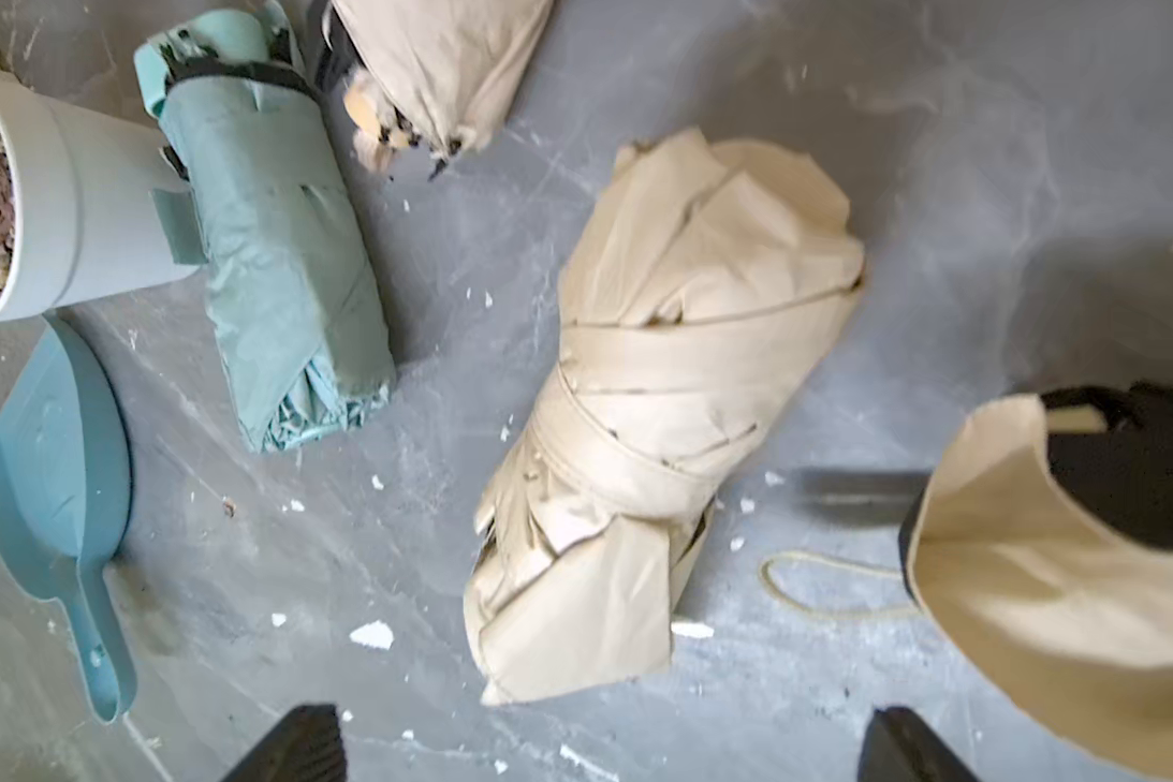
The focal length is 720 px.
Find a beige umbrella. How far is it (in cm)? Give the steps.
Position in the image: (662, 411)
Edge pixels: (509, 703), (778, 145)
Size in the image = sqrt((778 - 509)^2 + (703 - 145)^2) = 619 px
Actual size ≈ 17.4 cm
Distance = focal length * actual size / size in the image = 720 * 17.4 / 619 = 20.2 cm
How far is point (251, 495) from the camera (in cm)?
36.0
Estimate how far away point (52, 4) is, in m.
0.39
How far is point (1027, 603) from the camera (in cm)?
14.4
